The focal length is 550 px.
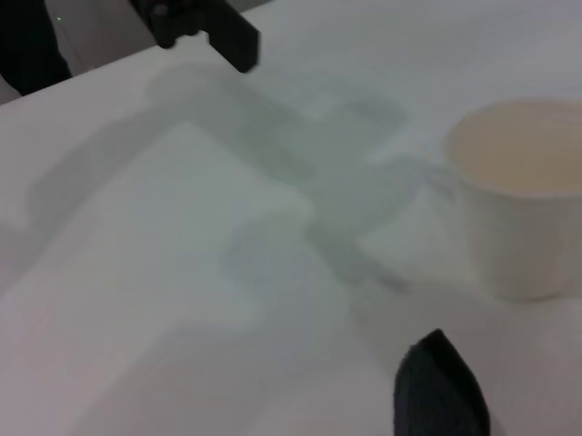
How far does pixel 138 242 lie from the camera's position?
0.362 meters

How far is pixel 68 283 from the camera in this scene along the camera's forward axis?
1.140ft

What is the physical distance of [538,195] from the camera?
21.4 centimetres

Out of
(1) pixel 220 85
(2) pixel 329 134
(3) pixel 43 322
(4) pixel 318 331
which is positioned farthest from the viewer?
(1) pixel 220 85

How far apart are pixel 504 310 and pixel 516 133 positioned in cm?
8.8

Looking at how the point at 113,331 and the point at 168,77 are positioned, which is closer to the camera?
the point at 113,331

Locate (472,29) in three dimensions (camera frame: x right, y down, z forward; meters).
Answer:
(0.146, -0.159, 0.464)

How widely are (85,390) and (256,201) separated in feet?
0.501

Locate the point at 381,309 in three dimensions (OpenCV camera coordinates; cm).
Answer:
(4.5, 4.8, 29.1)

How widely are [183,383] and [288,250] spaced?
0.321 feet

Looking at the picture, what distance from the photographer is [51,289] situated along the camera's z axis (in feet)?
1.137

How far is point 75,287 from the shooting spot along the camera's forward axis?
1.128 ft

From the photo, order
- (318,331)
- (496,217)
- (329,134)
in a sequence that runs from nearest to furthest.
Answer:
1. (496,217)
2. (318,331)
3. (329,134)

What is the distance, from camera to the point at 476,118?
25.6cm

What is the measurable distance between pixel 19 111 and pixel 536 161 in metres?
0.453

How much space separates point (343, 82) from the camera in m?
0.447

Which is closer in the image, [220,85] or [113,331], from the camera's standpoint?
[113,331]

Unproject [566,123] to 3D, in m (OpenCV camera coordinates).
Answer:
(0.120, -0.043, 0.248)

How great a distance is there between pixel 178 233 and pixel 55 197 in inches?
4.58

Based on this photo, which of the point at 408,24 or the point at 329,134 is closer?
the point at 329,134

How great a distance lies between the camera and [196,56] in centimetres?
52.4

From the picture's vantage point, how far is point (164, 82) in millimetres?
502

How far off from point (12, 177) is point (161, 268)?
0.603 feet
